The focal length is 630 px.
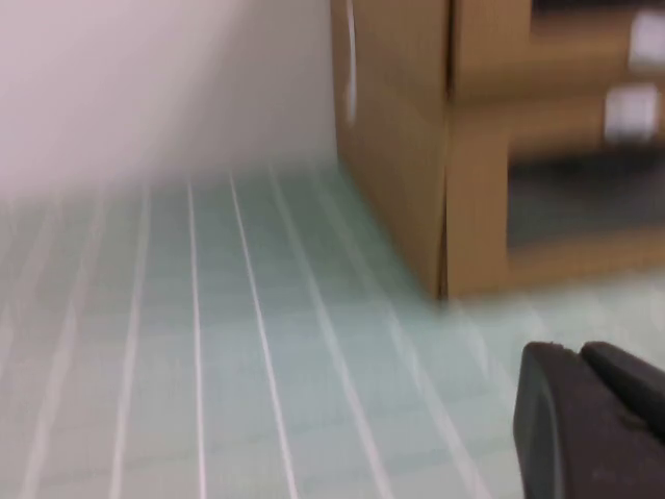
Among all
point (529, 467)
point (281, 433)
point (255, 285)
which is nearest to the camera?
point (529, 467)

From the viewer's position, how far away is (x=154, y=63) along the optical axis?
2.255 feet

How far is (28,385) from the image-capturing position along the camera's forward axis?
427 mm

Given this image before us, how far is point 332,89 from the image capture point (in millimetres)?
745

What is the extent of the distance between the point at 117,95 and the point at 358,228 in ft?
1.018

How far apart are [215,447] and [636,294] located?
0.335 metres

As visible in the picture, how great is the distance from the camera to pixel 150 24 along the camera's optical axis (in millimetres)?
668

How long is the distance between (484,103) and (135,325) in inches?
11.86

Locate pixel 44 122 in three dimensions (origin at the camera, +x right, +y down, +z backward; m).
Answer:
(-0.313, -0.138, -0.689)

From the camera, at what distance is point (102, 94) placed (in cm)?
69.0

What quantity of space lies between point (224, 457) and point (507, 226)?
0.817 ft

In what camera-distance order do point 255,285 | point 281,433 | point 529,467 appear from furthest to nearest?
1. point 255,285
2. point 281,433
3. point 529,467

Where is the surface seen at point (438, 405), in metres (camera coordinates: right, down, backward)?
(0.066, 0.097, -0.394)

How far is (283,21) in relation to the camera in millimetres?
699

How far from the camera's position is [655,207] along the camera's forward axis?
0.481 m

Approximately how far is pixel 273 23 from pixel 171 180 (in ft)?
0.705

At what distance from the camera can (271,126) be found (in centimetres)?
75.0

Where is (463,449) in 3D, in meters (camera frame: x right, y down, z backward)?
(0.075, 0.114, -0.362)

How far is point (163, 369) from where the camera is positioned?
0.436m

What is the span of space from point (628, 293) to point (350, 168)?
327 mm

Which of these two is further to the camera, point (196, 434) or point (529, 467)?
point (196, 434)

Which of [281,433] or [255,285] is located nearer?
[281,433]

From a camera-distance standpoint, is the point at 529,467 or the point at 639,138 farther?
the point at 639,138
